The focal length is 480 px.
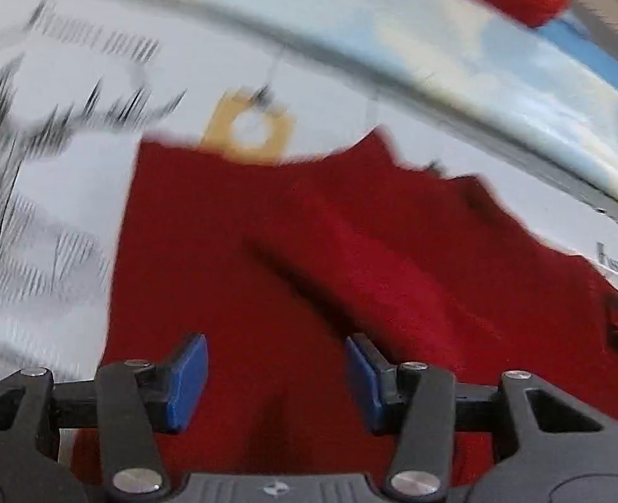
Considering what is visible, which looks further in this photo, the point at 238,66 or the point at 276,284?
the point at 238,66

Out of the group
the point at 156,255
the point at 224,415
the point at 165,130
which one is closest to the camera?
the point at 224,415

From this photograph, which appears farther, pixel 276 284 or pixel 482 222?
pixel 482 222

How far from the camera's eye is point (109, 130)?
0.30 meters

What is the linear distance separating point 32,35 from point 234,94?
0.585 ft

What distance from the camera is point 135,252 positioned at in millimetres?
250

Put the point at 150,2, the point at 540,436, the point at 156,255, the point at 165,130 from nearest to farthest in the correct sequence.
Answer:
the point at 540,436 < the point at 156,255 < the point at 165,130 < the point at 150,2

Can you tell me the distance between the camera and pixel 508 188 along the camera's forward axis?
17.33 inches

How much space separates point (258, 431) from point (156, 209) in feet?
0.45

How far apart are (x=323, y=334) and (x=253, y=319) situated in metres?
0.04

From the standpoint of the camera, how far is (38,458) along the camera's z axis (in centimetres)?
6.0

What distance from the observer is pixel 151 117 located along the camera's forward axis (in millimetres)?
314

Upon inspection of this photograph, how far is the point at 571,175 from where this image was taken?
20.02 inches

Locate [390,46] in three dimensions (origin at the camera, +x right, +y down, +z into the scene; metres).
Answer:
(0.087, -0.212, 0.457)

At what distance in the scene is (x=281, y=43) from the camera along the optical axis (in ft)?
1.33

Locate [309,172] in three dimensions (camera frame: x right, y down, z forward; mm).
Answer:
(1, -55, 327)

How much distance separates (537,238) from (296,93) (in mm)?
266

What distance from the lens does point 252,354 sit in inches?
9.48

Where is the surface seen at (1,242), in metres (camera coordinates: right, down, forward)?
(-0.180, -0.004, 0.236)

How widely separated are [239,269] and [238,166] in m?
0.07

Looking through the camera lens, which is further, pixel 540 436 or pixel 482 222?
pixel 482 222

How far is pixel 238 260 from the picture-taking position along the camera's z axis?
0.27 meters

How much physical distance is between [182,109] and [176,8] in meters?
0.13
